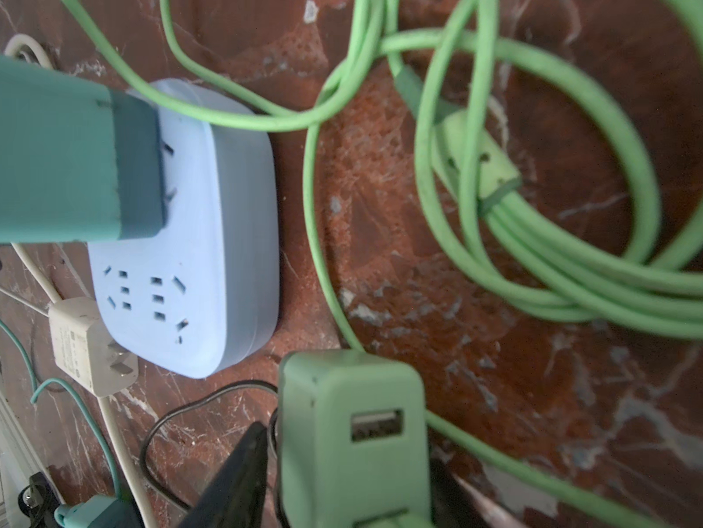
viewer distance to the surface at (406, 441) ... 6 centimetres
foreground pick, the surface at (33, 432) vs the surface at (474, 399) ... the surface at (474, 399)
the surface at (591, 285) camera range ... 7 centimetres
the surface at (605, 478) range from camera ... 8 centimetres
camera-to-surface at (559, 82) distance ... 7 centimetres
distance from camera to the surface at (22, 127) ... 6 centimetres
